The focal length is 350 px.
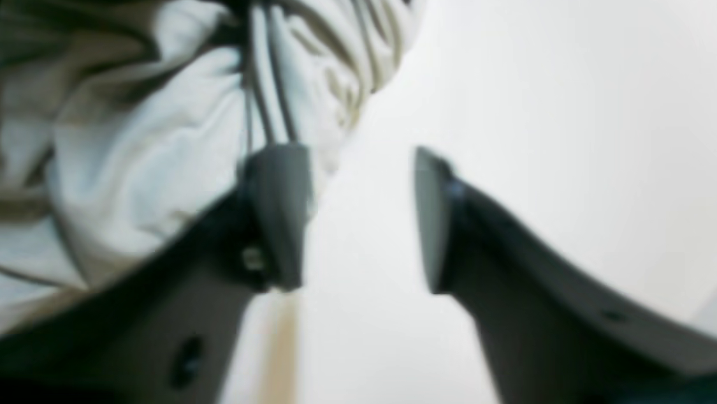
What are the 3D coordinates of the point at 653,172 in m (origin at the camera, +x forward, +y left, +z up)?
(0.306, -0.262, 0.026)

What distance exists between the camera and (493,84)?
23.5 centimetres

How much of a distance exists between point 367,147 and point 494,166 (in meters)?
0.097

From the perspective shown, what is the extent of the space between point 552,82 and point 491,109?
0.059 m

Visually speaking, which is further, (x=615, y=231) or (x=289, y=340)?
(x=615, y=231)

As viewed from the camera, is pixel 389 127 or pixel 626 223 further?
pixel 626 223

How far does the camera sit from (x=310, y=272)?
209 millimetres

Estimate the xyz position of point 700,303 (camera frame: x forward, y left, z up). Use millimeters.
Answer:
(358, -356, -105)

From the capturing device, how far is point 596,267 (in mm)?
295

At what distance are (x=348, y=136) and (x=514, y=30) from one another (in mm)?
140

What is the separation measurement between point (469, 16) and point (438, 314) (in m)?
0.200

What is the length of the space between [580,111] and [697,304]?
0.267m

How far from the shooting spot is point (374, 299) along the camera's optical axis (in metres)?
0.227

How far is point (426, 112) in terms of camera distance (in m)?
0.221

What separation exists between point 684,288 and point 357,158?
0.369 m

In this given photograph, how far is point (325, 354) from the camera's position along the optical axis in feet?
0.725

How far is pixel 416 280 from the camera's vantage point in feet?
0.773

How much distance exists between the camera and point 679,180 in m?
0.320

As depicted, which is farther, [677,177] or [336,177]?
[677,177]

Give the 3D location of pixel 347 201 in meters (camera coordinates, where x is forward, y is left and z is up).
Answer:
(0.211, 0.007, 0.000)

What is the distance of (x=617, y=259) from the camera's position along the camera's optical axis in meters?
0.303
